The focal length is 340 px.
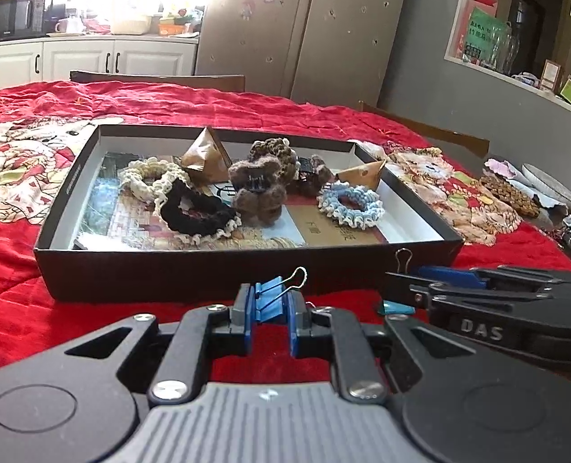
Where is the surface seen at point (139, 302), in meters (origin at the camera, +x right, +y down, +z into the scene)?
(-0.089, 0.045, 0.190)

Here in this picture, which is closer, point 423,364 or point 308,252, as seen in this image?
point 423,364

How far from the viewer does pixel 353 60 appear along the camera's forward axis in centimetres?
144.0

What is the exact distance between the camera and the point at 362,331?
0.294ft

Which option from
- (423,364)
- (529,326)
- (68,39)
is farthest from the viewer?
(68,39)

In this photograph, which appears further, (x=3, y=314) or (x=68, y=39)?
(x=68, y=39)

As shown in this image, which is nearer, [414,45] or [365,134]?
[365,134]

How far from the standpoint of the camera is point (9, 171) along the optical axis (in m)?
0.266

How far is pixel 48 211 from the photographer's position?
17.9 cm

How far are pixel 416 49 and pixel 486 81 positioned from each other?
0.492 m

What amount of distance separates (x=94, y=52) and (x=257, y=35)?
91.6 centimetres

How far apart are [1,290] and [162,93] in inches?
19.55

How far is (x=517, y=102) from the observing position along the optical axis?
0.882 metres

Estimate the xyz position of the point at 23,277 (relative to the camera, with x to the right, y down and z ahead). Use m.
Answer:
(-0.177, 0.034, 0.176)

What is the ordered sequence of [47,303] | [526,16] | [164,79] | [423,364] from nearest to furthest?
[423,364] → [47,303] → [164,79] → [526,16]

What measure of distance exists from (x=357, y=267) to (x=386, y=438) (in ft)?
0.602

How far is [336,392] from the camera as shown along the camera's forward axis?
6.3cm

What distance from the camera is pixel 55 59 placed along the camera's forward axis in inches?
52.71

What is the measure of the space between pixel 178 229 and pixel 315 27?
4.691ft

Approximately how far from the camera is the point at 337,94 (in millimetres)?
1521

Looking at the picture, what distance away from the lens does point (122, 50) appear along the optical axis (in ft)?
4.741

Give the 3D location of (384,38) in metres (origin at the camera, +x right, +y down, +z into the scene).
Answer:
(0.498, -0.937, 1.401)
